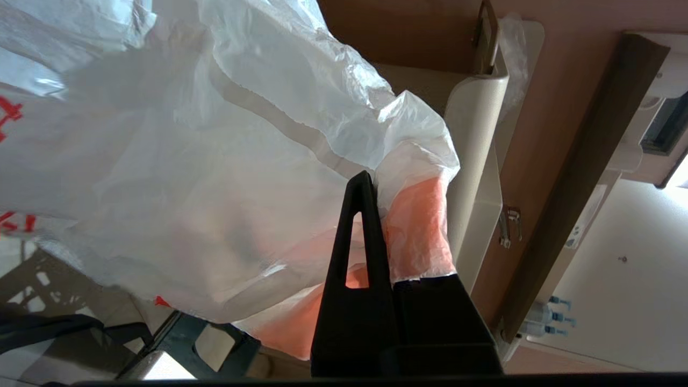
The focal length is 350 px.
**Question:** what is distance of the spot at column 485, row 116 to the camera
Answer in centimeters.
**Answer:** roughly 45.7 centimeters

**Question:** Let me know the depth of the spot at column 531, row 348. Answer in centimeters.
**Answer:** roughly 117.7 centimeters

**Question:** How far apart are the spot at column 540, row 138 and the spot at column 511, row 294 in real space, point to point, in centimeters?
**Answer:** roughly 53.4 centimeters

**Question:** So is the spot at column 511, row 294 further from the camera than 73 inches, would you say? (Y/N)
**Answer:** N

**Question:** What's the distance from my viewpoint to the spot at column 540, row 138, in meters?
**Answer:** roughly 0.859 meters

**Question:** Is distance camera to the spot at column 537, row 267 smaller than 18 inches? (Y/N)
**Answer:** N

